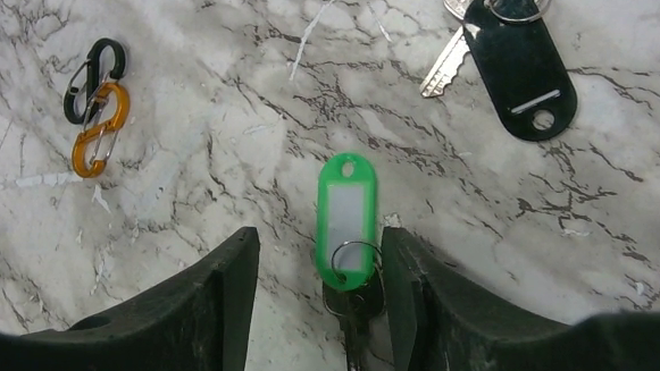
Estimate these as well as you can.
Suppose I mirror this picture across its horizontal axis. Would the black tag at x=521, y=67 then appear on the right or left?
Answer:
right
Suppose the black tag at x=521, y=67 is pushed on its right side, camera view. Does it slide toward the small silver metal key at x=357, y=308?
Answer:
yes
